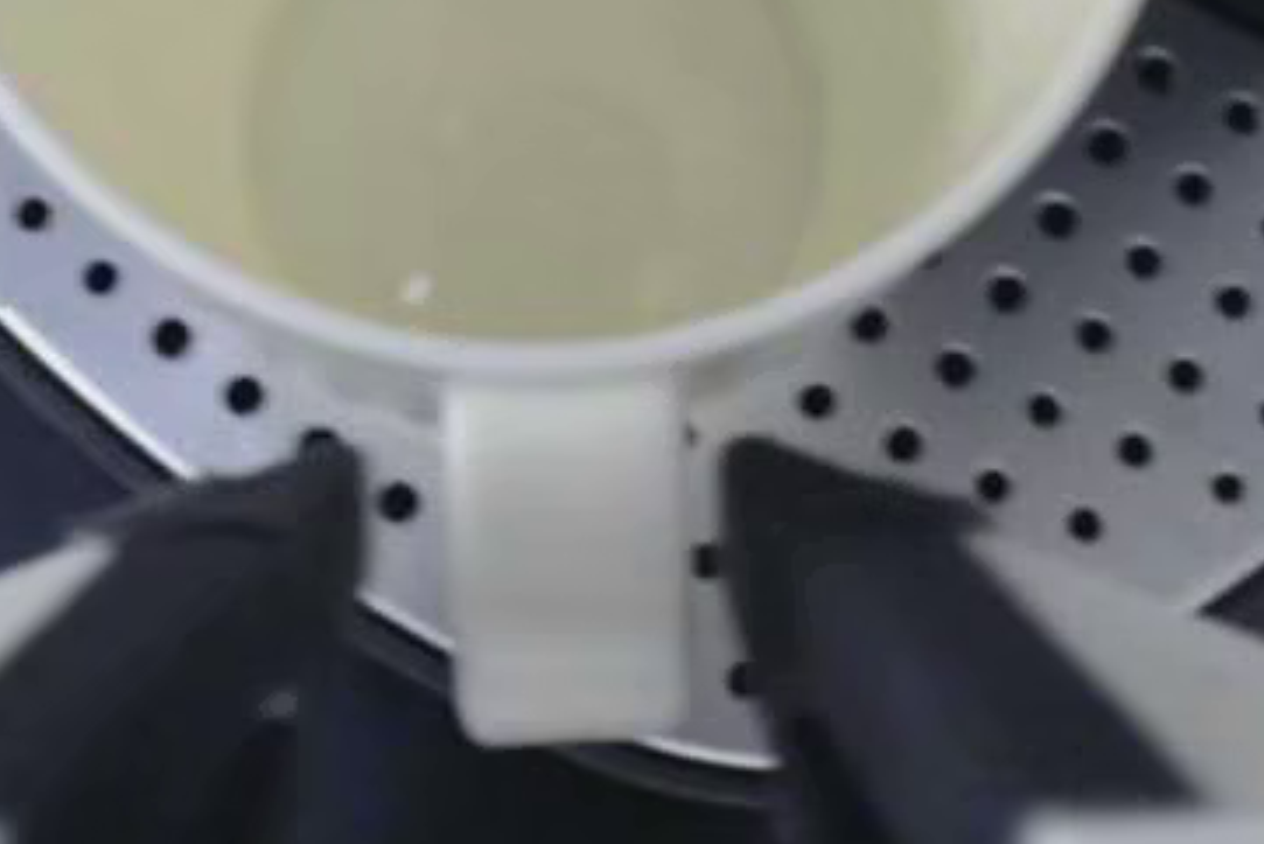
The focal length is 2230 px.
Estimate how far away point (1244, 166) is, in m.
0.214
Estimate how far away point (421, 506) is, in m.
0.212
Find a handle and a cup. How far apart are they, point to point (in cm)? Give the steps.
Handle: at (565, 474), depth ≈ 13.4 cm
Cup: at (540, 8), depth ≈ 20.2 cm
Difference across the image ≈ 4.3 cm
Depth difference = 20.2 - 13.4 = 6.8 cm
Straight-line distance = √(difference across the image² + depth difference²) = √(4.3² + 6.8²) = 8.0 cm
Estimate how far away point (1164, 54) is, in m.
0.216
